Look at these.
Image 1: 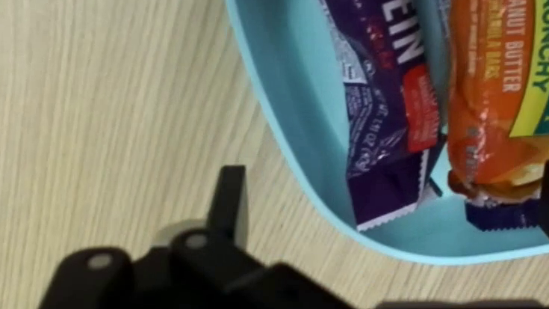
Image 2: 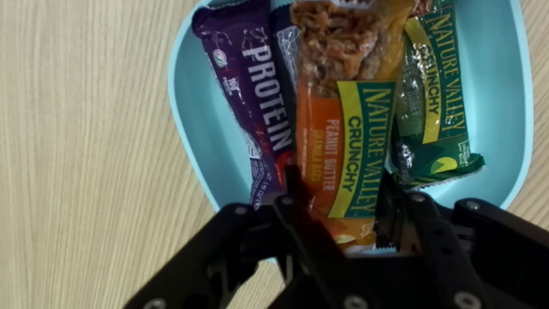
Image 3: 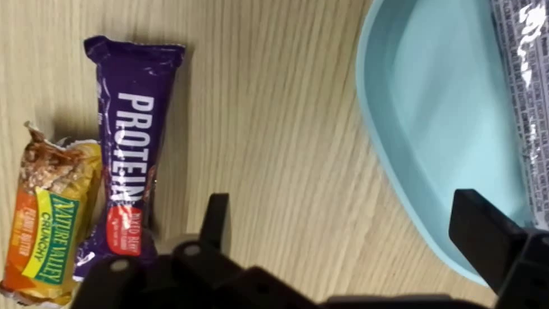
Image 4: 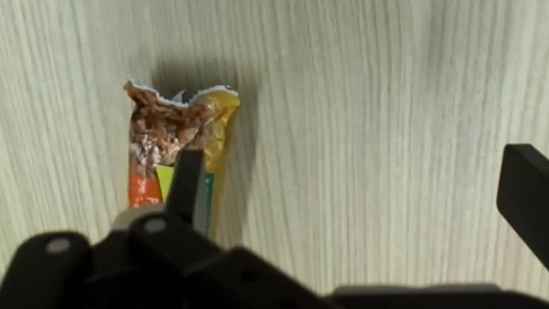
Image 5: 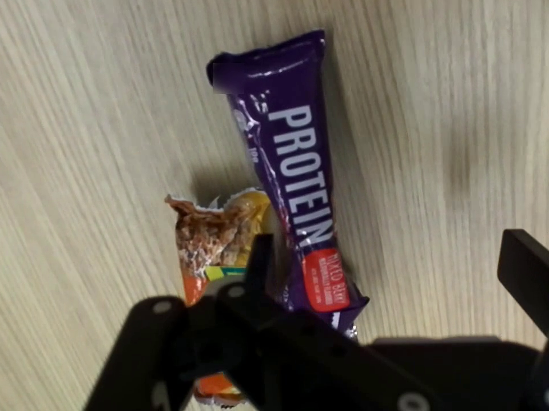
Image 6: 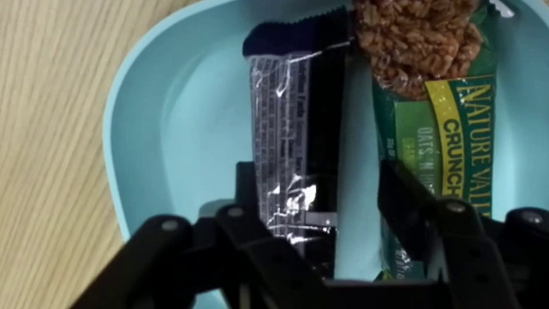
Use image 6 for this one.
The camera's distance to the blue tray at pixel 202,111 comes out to 20.0 cm.
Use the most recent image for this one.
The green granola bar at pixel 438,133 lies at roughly 16.6 cm from the camera.
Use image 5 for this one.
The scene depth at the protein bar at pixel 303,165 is 16.6 cm.
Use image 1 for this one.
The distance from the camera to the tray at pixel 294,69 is 22.5 cm.
